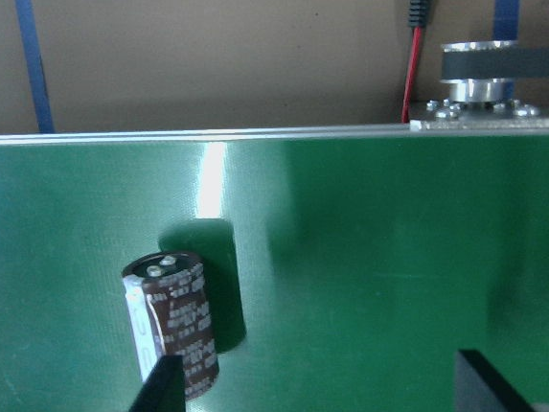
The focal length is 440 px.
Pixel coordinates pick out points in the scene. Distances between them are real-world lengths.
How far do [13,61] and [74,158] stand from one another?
0.389ft

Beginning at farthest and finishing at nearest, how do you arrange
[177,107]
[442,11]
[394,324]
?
1. [177,107]
2. [442,11]
3. [394,324]

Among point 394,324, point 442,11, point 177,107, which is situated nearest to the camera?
point 394,324

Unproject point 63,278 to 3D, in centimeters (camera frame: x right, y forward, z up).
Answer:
(-9.3, 20.0, -3.2)

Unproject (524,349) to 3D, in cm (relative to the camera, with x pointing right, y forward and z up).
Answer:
(9.0, 15.7, -5.1)

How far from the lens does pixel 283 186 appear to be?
0.525ft

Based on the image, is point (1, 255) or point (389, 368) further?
point (1, 255)

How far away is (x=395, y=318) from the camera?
16.5 cm

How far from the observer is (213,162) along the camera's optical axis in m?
0.164

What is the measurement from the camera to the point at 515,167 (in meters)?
0.138

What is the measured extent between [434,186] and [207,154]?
0.265ft

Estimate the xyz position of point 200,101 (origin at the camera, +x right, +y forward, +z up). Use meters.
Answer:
(-0.038, 0.231, 0.055)

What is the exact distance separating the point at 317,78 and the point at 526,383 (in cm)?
15.5

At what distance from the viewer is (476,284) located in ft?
0.505

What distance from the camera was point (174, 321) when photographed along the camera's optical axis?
0.164m

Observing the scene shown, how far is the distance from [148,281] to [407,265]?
0.093 m

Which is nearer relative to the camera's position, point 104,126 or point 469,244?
point 469,244

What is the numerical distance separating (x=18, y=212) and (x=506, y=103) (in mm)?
206

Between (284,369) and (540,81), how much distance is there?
16.5cm

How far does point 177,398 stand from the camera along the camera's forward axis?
137 millimetres

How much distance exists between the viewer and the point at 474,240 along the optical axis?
0.489ft

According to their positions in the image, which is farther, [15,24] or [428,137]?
[15,24]

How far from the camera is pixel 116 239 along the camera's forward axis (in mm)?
186
